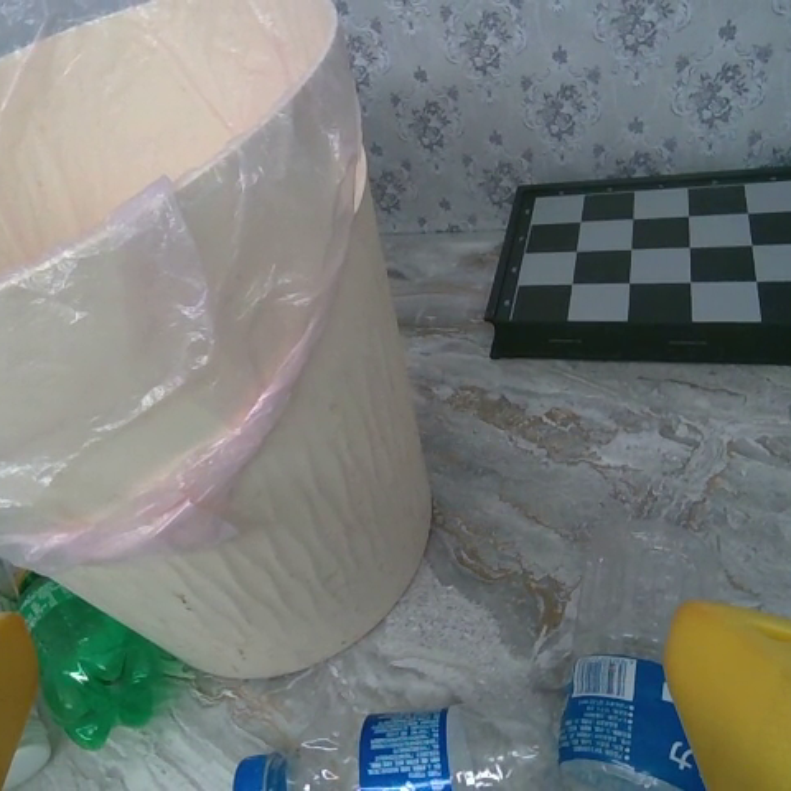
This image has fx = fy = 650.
[request] If the robot kept only the left half of the image, would the part of the bin at (122, 369) still be visible?
[reply] yes
[request] A person stands opposite the camera, facing it. Is 'reach left from the green bottle at (107, 676)' the right advice for getting the barcode?
[reply] yes
[request] Numbering them 1 and 2 from the right in this photo, which gets number 1, the green bottle at (107, 676) or the barcode?
[reply] the barcode
[request] Splitting the image down the middle and listing items per half, on which half's list, right or left, does the bin at (122, 369) appear?
[reply] left
